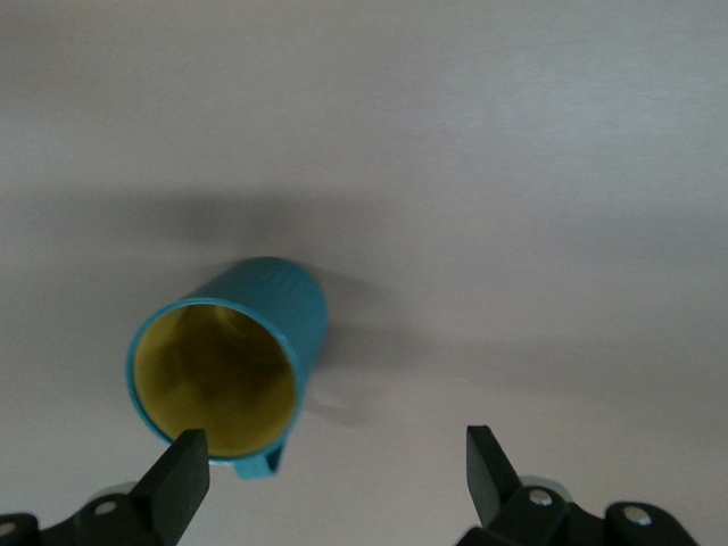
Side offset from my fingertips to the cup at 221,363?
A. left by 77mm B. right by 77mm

A

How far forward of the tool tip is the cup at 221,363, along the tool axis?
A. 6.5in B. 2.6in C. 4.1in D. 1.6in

C

